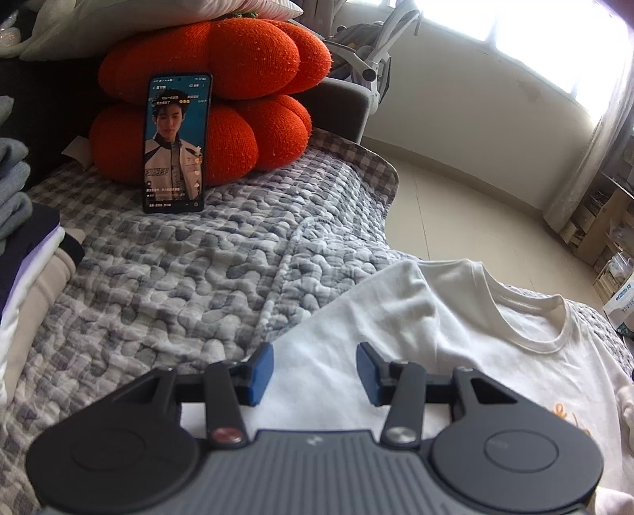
Say the depth of the spot at (x=457, y=67). [inches]
Answer:
56.0
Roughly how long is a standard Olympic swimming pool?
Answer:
50 metres
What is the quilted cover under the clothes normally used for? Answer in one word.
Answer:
Bedding
what is distance of the grey checked quilt at (x=178, y=285) to the camera
[inches]
Answer:
8.8
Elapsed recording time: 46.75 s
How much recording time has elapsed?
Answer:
The elapsed recording time is 46.75 s.
Give me the depth of the phone at (x=176, y=143). [inches]
Answer:
10.7
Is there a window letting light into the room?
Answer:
Yes, at the upper right.
Does the camera see the spot at (x=280, y=39) from a shorter distance than the spot at (x=397, y=216)? Yes or no?
Answer:
Yes
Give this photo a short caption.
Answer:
Gripper above a white top on a bed
